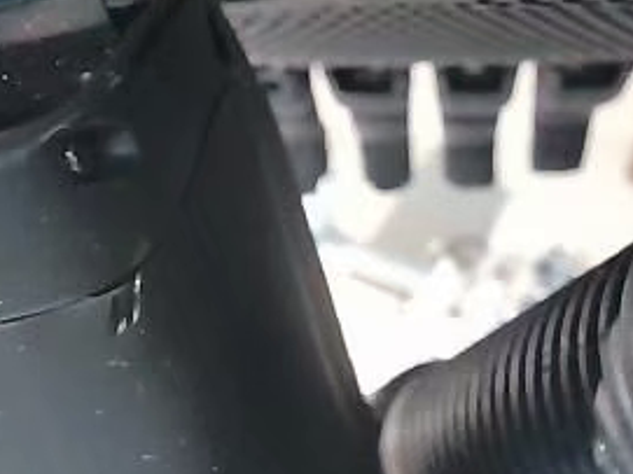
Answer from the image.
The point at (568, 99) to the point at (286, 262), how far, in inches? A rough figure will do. 4
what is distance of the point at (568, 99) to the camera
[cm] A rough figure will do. 15
